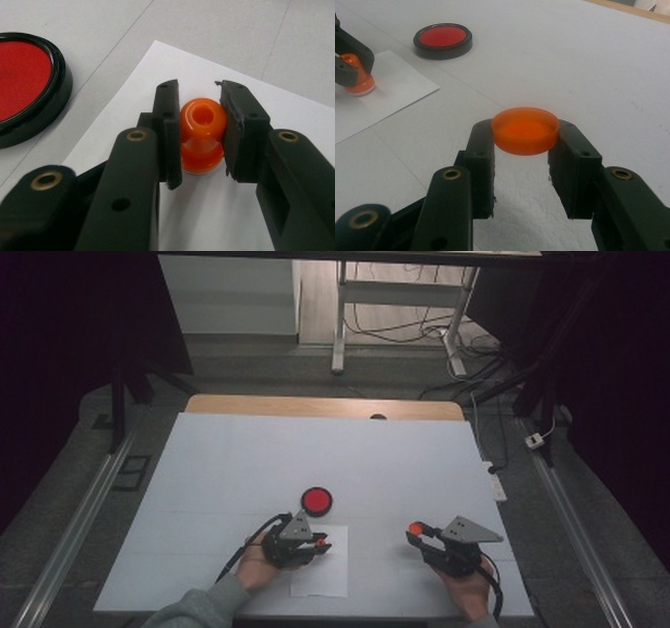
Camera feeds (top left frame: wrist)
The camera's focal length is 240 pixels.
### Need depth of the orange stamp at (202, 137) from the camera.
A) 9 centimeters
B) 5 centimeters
A) 9 centimeters

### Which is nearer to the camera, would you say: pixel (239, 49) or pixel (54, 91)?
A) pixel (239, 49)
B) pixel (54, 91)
B) pixel (54, 91)

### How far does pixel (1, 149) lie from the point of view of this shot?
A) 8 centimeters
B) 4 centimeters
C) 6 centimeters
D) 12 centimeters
D) 12 centimeters

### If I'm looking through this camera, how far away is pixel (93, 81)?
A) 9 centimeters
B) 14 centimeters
B) 14 centimeters

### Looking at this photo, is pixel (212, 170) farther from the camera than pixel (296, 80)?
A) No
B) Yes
A) No

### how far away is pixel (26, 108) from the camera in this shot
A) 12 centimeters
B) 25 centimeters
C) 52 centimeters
A) 12 centimeters

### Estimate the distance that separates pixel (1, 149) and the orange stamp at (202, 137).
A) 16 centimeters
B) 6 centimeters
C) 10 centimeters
C) 10 centimeters

